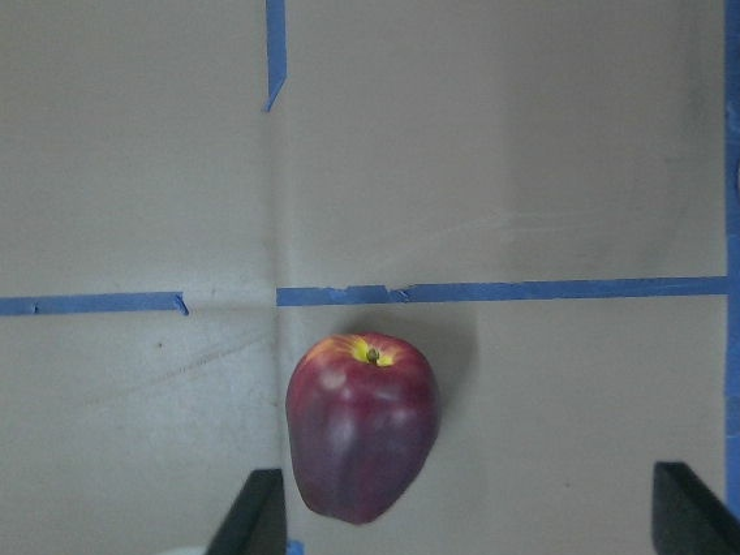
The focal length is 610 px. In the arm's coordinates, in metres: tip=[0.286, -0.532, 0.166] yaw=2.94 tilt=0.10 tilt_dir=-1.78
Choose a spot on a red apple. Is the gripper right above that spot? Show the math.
Red apple: pixel (362, 404)
Spot straight below the gripper: (442, 363)
Gap right in the picture: about -0.038 m
Gap up in the picture: about -0.008 m
Picture right, in the arm's axes = (cos(yaw), sin(yaw)) = (cos(2.94), sin(2.94)) = (-0.980, 0.200)
Picture up, in the arm's axes = (-sin(yaw), cos(yaw)) = (-0.200, -0.980)
Move = gap right * picture right + gap up * picture up = -0.038 * (-0.980, 0.200) + (-0.008) * (-0.200, -0.980) = (0.039, 0.000) m
New position = tip + move = (0.286, -0.532) + (0.039, 0.000) = (0.325, -0.532) m
Length of the move = sqrt(0.039^2 + 0.000^2) = 0.039 m
Lined up (within 0.02 m)? 0.039 >= 0.02, so no
